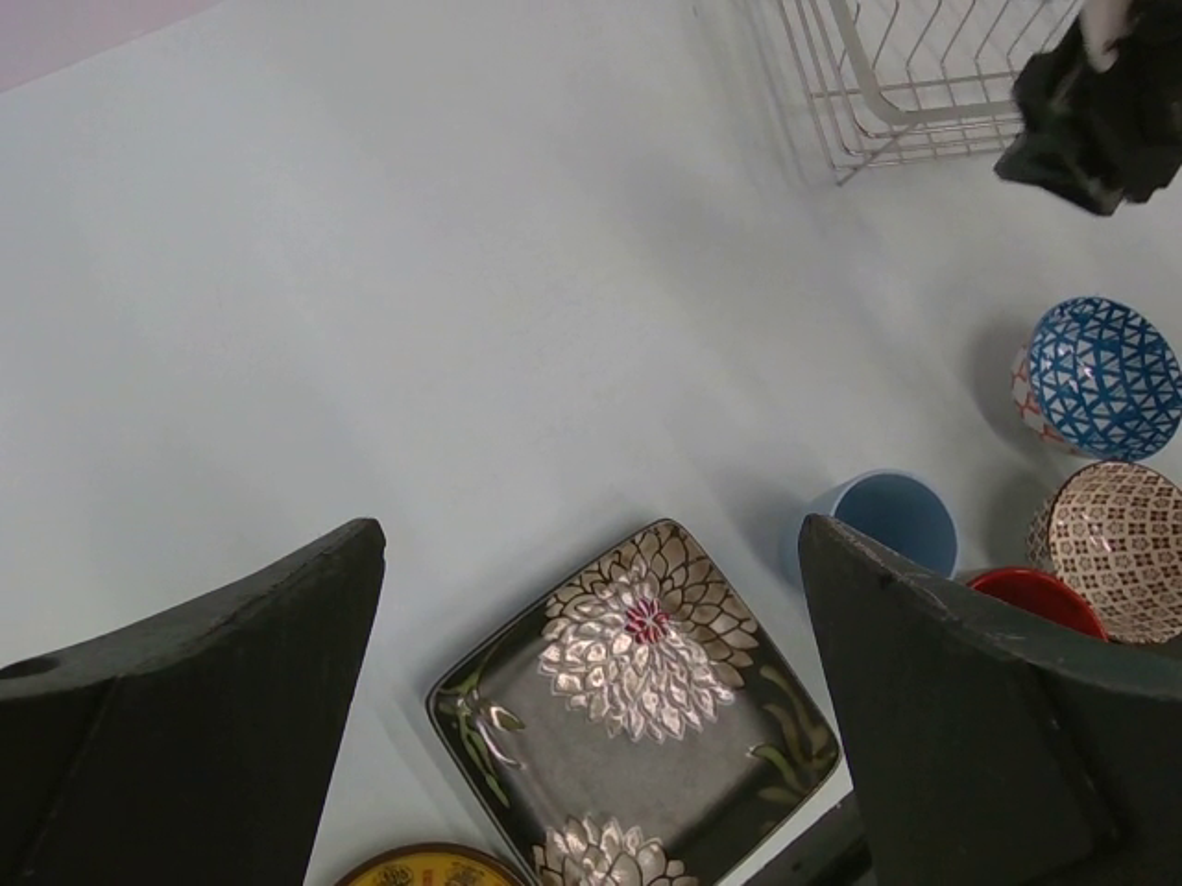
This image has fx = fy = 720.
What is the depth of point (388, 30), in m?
0.53
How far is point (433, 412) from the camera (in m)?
0.47
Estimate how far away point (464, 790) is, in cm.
43.0
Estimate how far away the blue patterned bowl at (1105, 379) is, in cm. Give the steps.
Real size ≈ 11.0 cm
Edges: (1105, 299), (1105, 458)
Size in pixels = 458 - 299 = 159 px
Depth = focal length * real size / size in pixels = 720 * 11.0 / 159 = 49.8 cm
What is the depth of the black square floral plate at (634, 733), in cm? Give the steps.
Real size ≈ 19.3 cm
Edges: (503, 829), (769, 640)
Size in pixels = sqrt((769 - 503)^2 + (829 - 640)^2) = 326 px
Depth = focal length * real size / size in pixels = 720 * 19.3 / 326 = 42.6 cm
